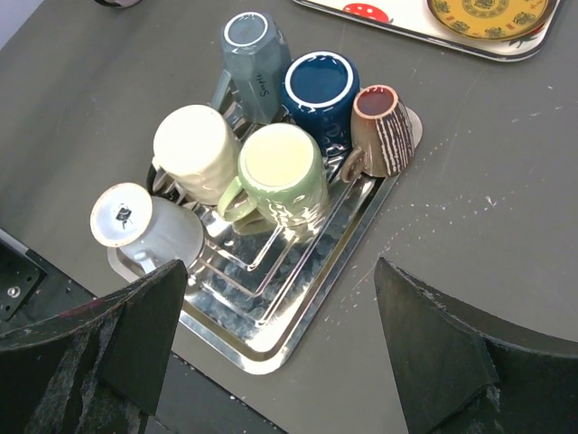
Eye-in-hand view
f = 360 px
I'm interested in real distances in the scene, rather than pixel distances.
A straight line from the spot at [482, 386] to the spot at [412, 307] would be 4 centimetres long.
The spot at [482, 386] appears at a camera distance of 7 centimetres.
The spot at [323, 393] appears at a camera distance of 35 centimetres.
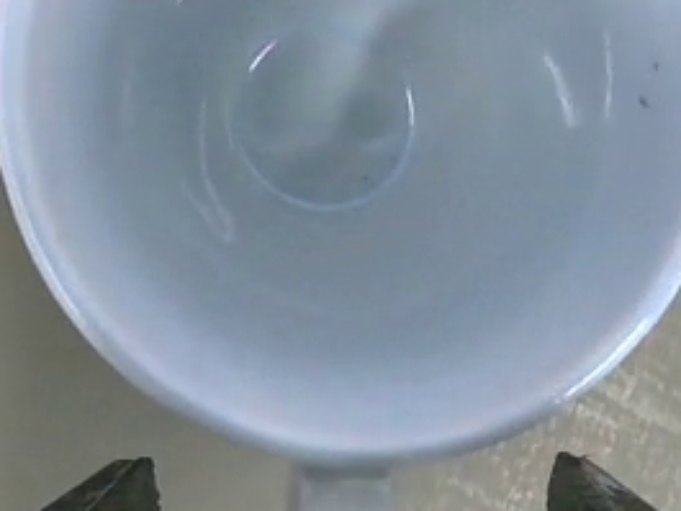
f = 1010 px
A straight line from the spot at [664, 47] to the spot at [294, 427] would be 6 centimetres long.
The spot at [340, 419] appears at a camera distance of 12 centimetres.
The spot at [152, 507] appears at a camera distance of 15 centimetres.
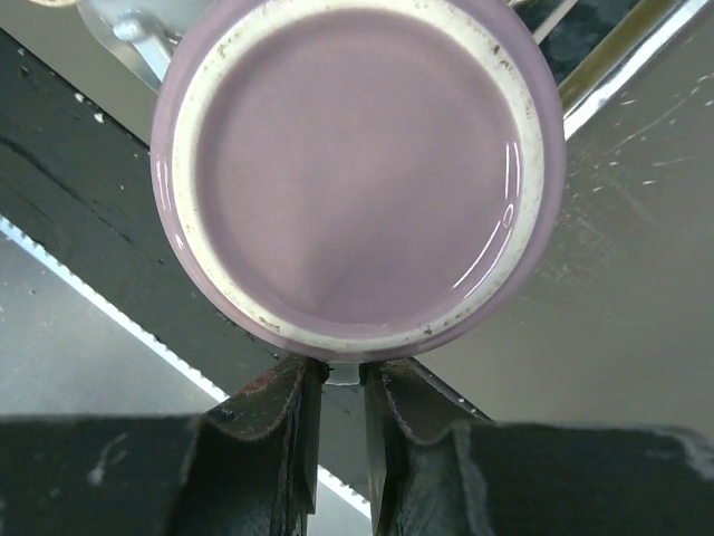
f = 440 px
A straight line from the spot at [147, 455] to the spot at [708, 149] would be 26 centimetres long.
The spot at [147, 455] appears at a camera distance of 3 centimetres.
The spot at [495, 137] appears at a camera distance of 9 centimetres.
